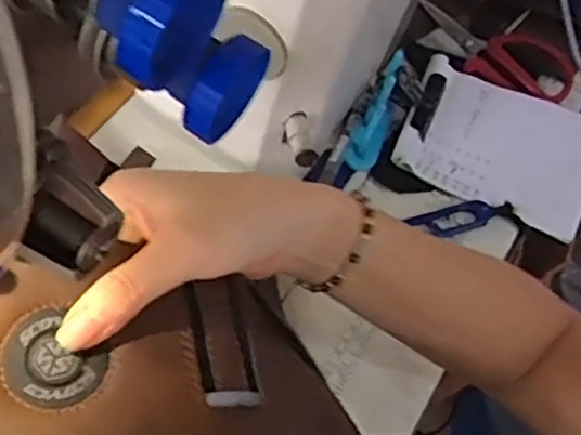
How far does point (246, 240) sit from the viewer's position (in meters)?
0.306

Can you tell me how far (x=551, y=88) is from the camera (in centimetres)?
58.7

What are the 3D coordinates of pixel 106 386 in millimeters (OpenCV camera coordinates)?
(-69, 64, 275)

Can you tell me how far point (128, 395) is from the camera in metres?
0.276

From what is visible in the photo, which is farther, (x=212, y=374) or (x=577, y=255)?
(x=577, y=255)

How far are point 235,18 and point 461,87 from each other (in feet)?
0.744

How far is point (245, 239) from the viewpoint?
30.6cm

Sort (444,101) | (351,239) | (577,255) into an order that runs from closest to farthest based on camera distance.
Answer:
(351,239) < (444,101) < (577,255)

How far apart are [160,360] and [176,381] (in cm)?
1.0

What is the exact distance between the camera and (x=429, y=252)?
37.8 cm

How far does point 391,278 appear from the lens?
369 mm

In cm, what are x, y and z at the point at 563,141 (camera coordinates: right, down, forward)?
(20.1, -5.6, 54.5)

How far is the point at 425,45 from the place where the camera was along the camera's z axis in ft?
2.023

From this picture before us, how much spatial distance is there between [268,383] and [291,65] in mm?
188

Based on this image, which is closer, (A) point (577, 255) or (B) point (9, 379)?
(B) point (9, 379)

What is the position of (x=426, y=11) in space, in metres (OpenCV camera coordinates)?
(0.110, -0.167, 0.597)

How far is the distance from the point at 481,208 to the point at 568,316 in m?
0.114

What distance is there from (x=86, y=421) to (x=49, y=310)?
0.045 m

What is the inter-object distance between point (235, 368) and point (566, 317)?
23.1 cm

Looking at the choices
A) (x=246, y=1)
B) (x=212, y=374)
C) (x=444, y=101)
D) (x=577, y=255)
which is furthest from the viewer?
(x=577, y=255)

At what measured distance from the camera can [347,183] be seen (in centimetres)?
54.2

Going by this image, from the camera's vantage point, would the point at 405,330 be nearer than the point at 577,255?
Yes

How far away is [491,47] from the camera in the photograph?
58.1cm
